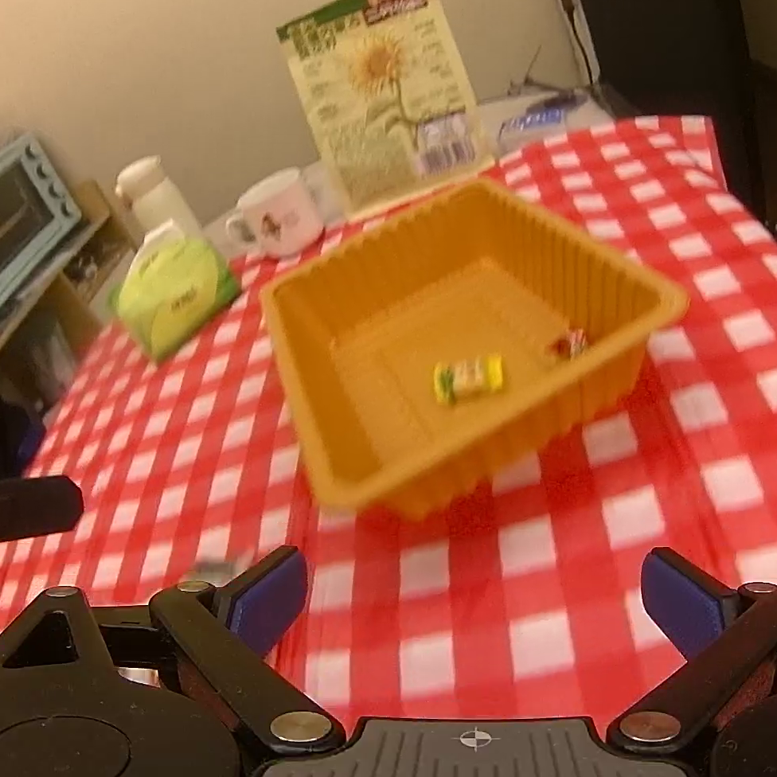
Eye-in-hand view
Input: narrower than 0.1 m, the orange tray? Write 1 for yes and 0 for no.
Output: 0
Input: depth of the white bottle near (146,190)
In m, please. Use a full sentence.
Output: The distance from the camera to the white bottle near (146,190) is 0.630 m.
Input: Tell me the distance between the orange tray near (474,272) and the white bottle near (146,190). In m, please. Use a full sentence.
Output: The Euclidean distance from the orange tray near (474,272) to the white bottle near (146,190) measures 0.458 m.
